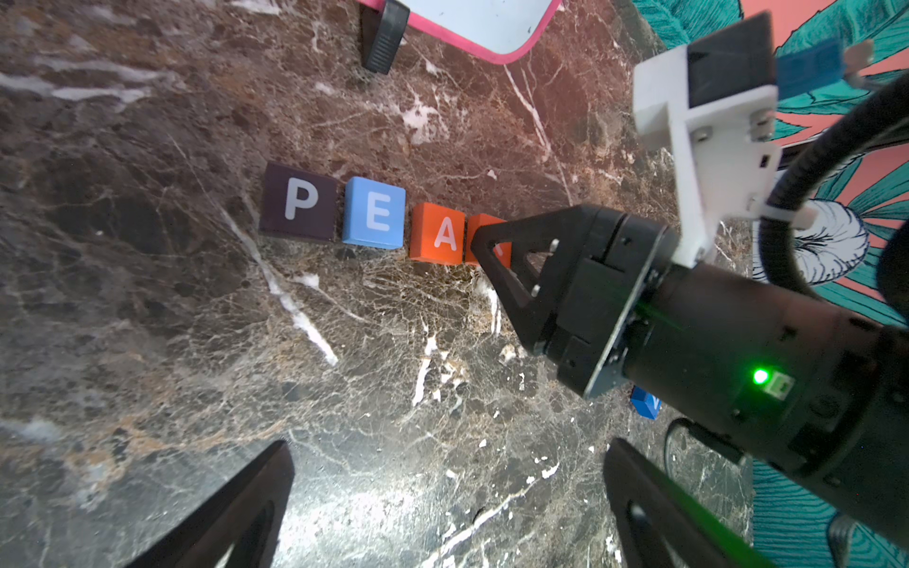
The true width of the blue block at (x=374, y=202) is 3.1 centimeters.
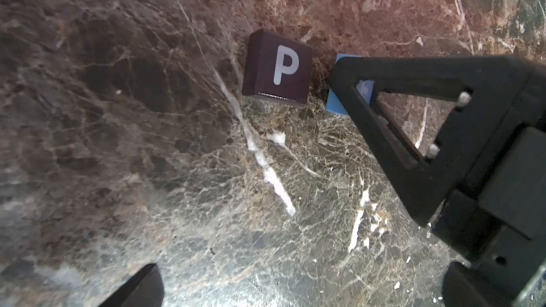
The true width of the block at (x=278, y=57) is 3.2 centimeters.
